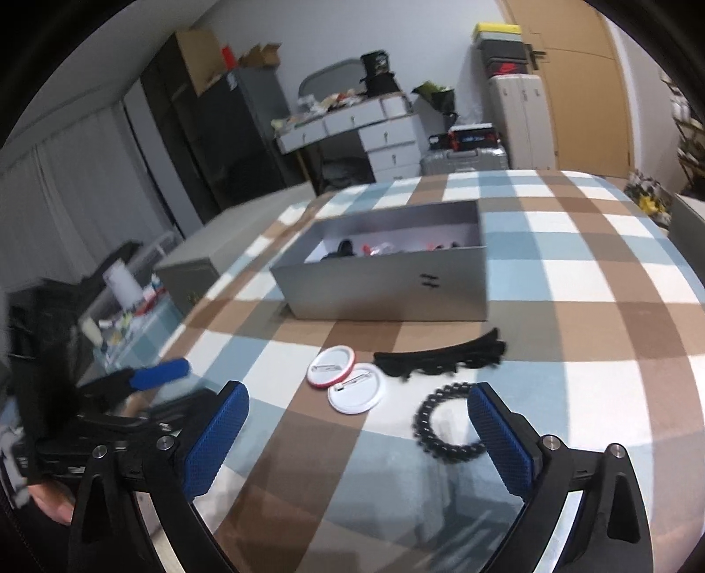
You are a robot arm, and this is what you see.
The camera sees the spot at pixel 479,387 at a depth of 4 inches.
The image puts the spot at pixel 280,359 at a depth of 9 inches.
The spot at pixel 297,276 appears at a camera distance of 9 inches.
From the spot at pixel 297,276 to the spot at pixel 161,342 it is 31 inches.
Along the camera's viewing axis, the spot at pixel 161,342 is 28 inches out.
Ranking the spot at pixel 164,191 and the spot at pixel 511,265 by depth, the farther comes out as the spot at pixel 164,191.
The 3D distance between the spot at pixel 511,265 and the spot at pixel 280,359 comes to 9 inches.
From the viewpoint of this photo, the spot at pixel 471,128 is 41 inches away.
